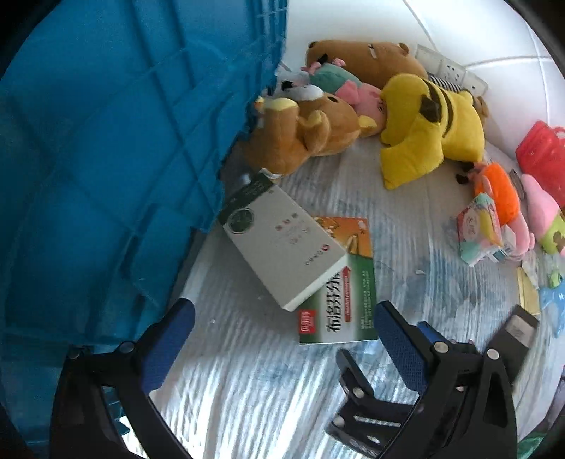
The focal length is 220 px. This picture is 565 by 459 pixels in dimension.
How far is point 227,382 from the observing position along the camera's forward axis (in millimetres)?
194

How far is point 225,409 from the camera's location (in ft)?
0.586

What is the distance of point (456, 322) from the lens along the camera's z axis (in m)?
0.209

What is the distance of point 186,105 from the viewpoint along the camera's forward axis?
0.104 metres

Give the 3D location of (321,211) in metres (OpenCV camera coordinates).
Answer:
(0.052, -0.036, 0.283)

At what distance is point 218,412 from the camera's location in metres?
0.177

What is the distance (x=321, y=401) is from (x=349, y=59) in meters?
0.591

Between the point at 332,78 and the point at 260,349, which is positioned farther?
the point at 332,78

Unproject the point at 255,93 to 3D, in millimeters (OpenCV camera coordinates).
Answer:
(-31, -164, 205)

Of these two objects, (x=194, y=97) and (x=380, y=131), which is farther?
(x=380, y=131)

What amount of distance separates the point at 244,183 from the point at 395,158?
229 mm

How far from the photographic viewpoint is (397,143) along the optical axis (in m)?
0.301

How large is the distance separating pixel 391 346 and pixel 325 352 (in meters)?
0.145

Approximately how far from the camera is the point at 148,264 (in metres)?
0.105

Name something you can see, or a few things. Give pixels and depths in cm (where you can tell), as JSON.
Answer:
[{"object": "white box", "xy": [283, 244], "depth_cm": 21.1}, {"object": "red container", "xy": [544, 155]}, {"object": "blue crate", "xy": [106, 158], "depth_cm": 6.2}]

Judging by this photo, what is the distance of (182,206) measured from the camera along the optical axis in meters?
0.135

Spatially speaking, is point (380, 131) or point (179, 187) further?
point (380, 131)

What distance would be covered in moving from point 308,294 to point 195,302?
0.131 m
